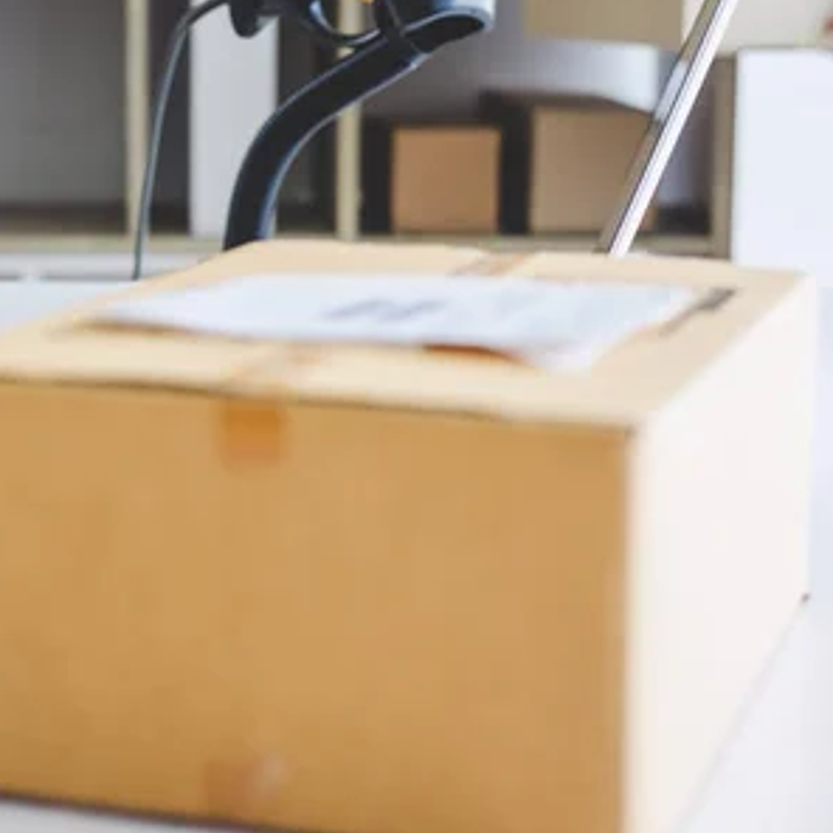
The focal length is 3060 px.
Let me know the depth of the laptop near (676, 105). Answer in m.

about 1.672 metres

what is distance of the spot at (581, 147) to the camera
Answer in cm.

about 350.9 centimetres

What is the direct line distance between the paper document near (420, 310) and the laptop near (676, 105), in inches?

about 16.0 inches

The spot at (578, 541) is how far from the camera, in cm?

about 118.1 centimetres

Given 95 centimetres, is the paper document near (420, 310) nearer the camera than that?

nope

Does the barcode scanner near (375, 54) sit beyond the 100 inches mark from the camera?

nope

